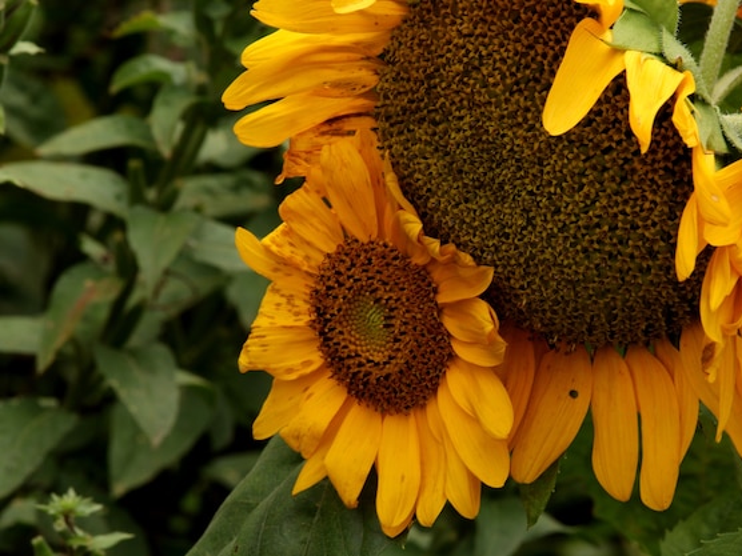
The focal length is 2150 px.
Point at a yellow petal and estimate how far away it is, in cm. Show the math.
Location: (655, 428)
Endpoints: (645, 348), (663, 508)
Span in the image = √((663 − 645)² + (508 − 348)²) = 161 px
Actual span ≈ 5.8 cm
Depth = focal length × actual span / span in the image = 2150 × 5.8 / 161 = 77.5 cm
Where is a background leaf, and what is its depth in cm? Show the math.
Location: (143, 386)
Endpoints: (104, 346), (170, 431)
Span in the image = √((170 − 104)² + (431 − 346)²) = 108 px
Actual span ≈ 4.9 cm
Depth = focal length × actual span / span in the image = 2150 × 4.9 / 108 = 97.5 cm
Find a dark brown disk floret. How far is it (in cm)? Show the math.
Location: (379, 326)
Endpoints: (346, 240), (411, 408)
Span in the image = √((411 − 346)² + (408 − 240)²) = 180 px
Actual span ≈ 6.6 cm
Depth = focal length × actual span / span in the image = 2150 × 6.6 / 180 = 78.8 cm
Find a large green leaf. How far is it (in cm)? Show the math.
Location: (99, 136)
Endpoints: (38, 148), (150, 128)
Span in the image = √((150 − 38)² + (148 − 128)²) = 114 px
Actual span ≈ 5.4 cm
Depth = focal length × actual span / span in the image = 2150 × 5.4 / 114 = 101.8 cm
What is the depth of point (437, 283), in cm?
78.0
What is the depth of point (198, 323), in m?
1.122
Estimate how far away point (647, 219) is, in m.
0.737
